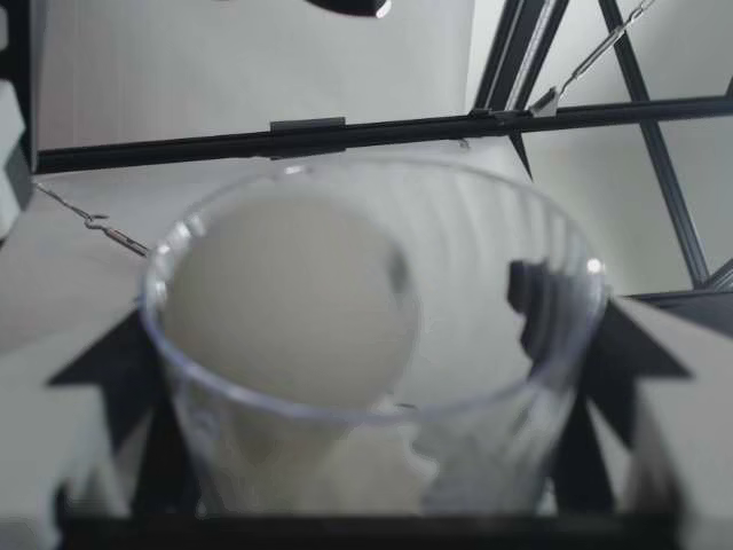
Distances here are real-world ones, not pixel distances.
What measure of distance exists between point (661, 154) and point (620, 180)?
0.57m

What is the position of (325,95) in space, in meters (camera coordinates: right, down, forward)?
(-0.043, -0.222, 0.853)

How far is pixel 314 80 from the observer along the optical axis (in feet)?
2.77

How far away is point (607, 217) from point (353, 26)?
1.95 m

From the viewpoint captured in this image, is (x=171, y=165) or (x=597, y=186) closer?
(x=171, y=165)

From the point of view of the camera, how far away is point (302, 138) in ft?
2.72

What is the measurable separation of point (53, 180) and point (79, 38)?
162 millimetres

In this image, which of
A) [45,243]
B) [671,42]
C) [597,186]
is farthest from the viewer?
[597,186]

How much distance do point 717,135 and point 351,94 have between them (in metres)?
1.55

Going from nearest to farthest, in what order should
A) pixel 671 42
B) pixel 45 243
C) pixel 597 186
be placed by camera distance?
1. pixel 45 243
2. pixel 671 42
3. pixel 597 186

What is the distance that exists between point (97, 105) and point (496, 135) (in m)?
0.46

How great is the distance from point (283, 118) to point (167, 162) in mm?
143

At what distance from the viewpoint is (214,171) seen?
0.84 m

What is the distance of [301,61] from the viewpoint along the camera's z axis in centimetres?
83.6

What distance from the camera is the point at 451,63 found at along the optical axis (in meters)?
0.85

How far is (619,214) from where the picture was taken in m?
2.56

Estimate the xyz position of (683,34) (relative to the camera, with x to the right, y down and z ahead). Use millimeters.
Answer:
(866, -678, 1970)

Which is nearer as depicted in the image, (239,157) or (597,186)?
(239,157)

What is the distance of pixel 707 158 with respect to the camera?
80.74 inches

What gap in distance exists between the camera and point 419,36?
83.3 centimetres

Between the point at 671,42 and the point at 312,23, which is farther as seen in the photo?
the point at 671,42

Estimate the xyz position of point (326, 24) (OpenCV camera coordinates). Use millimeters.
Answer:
(-40, -293, 818)

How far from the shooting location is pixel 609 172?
99.01 inches
